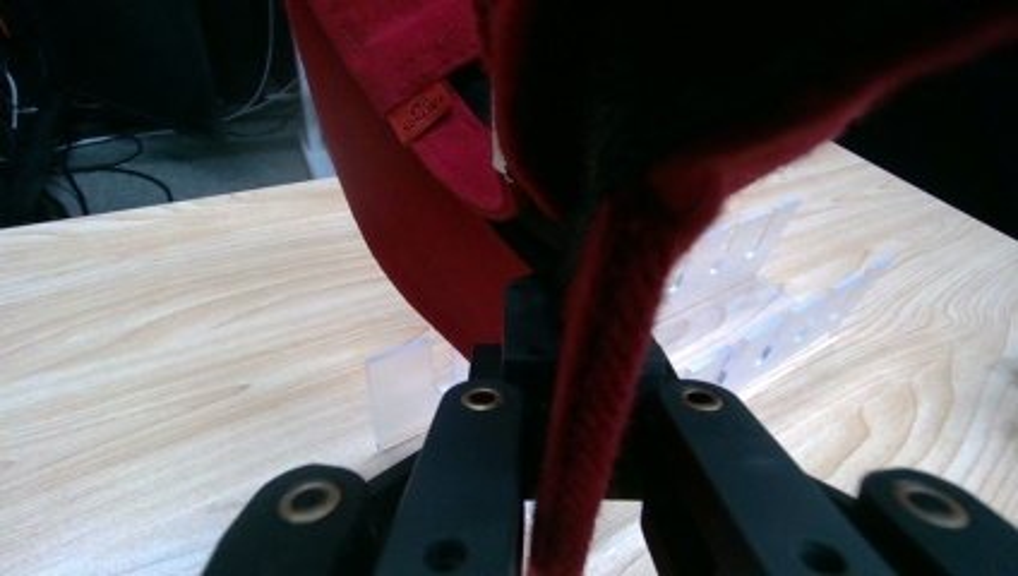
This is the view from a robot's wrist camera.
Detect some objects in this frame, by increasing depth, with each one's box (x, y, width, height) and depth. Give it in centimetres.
- clear acrylic rack: [365, 199, 528, 252], 33.9 cm
- black cable: [41, 182, 31, 39], 123.0 cm

